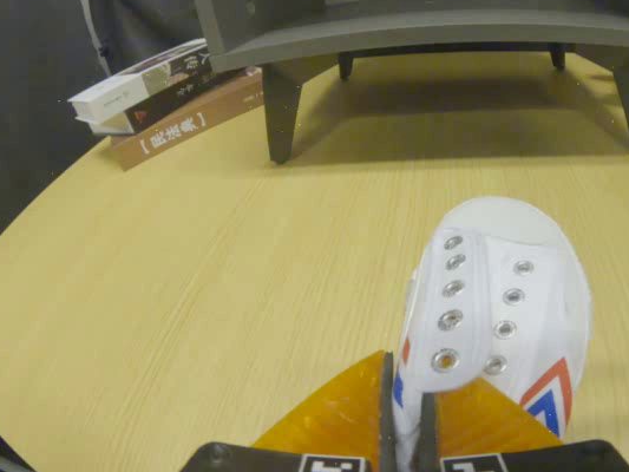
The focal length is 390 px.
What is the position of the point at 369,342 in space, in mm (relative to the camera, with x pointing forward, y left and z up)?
(195, -27, -65)

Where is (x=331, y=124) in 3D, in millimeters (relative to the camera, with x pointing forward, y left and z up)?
(437, -16, 149)

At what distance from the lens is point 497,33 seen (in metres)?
0.20

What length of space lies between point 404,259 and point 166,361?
0.17m

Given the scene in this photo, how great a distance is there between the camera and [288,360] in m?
0.20

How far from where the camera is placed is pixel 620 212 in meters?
0.20

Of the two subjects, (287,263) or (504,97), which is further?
(504,97)

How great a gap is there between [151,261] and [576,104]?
482mm

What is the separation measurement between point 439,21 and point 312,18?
0.619ft

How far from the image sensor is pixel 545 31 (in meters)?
0.19

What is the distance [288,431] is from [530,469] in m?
0.06

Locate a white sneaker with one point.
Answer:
[499,306]

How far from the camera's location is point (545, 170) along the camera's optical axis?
0.27 meters

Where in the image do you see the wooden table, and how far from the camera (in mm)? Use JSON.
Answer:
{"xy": [163, 292], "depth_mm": 279}

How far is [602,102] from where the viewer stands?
0.34 m

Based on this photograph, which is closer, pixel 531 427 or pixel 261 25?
pixel 531 427

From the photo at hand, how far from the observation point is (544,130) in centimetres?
31.6

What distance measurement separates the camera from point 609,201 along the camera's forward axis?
0.711ft

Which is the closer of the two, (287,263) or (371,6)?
(287,263)
